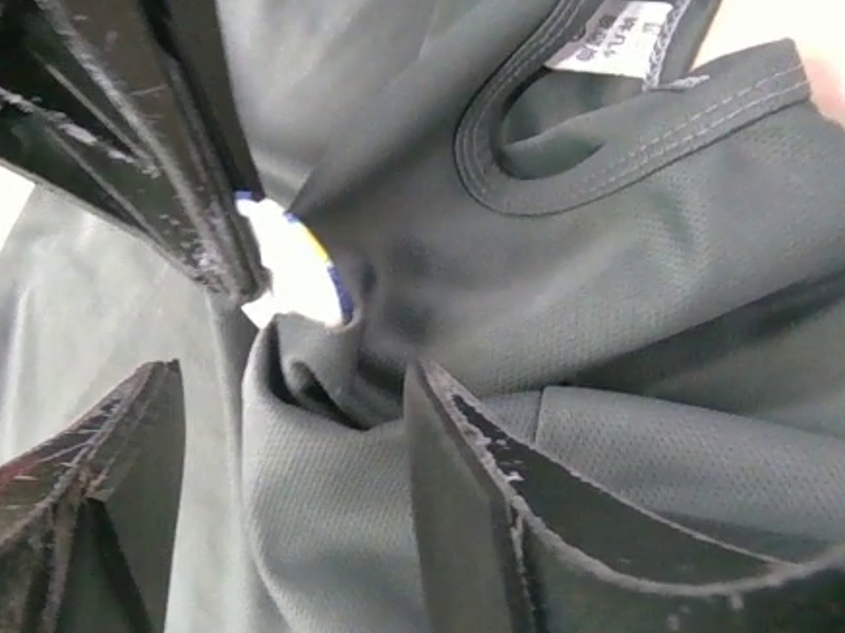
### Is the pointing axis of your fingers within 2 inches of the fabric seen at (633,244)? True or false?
false

